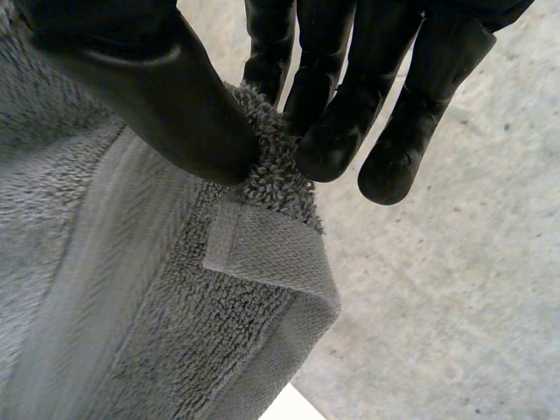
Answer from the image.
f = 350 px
farther of the surface at <220, 44> and the surface at <528, 240>: the surface at <220, 44>
depth of the surface at <410, 297>: 23.5 in
lens-to-surface at <507, 229> distance: 21.7 in
range to the surface at <528, 197>: 21.3 in
